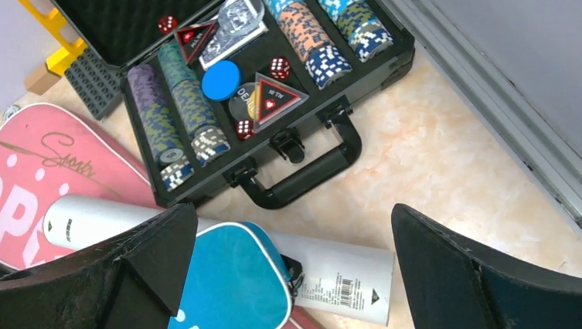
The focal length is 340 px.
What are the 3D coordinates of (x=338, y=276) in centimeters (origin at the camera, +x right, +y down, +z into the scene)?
(4.1, 9.6, 28.4)

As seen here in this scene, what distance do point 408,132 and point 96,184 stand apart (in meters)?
0.41

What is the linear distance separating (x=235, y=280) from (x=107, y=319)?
20.5 cm

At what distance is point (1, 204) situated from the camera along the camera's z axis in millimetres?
512

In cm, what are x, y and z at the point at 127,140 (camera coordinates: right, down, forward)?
(-24.0, -3.5, 49.7)

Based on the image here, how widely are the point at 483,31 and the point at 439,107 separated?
10.6cm

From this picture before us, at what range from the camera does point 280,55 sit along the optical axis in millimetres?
380

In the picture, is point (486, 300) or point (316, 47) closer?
point (486, 300)

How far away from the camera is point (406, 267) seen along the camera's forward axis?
0.416ft

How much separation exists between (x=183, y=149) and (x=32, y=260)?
0.910 ft

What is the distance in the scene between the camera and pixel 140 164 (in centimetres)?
47.0

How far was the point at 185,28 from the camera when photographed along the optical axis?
42.7cm

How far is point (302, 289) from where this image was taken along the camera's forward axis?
29.2cm

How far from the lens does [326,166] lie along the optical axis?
362 millimetres

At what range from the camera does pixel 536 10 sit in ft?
0.93

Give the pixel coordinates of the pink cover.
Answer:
[26, 183]

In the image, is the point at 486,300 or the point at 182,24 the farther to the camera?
the point at 182,24

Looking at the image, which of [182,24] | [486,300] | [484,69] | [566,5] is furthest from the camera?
[182,24]
